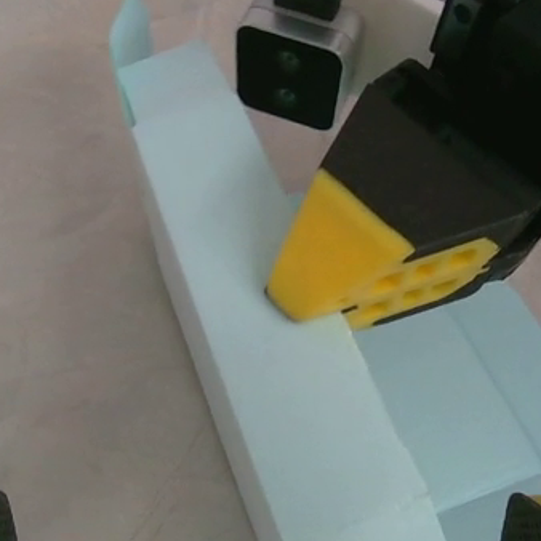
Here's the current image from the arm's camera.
(1) Say whether the arm needs to shift left or right to align with the paper box at (295, 386).
Solution: right
(2) how far do I still have to push forward to be even with the paper box at (295, 386)
[centimeters] Leave out the unit.
Solution: 7.2
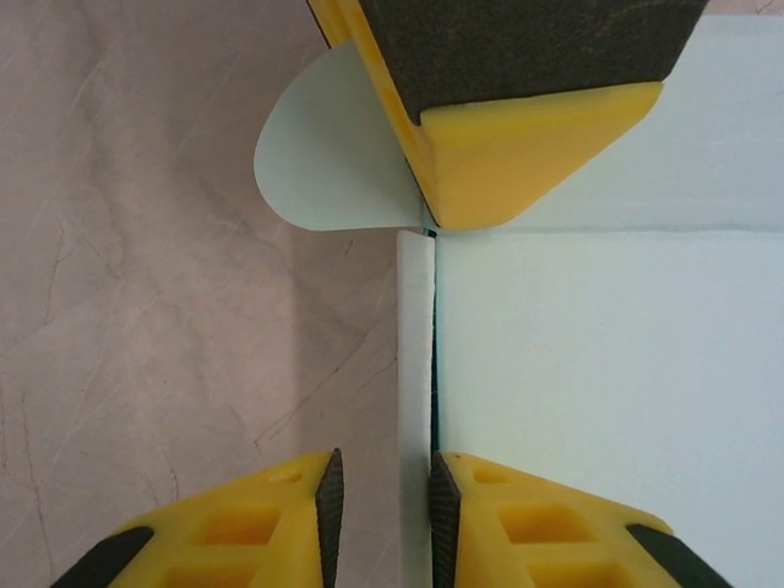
(3) how far do I still have to push forward to be even with the narrow upright side strip at (417, 369)
[centimeters] Leave out the unit.
Solution: 1.3
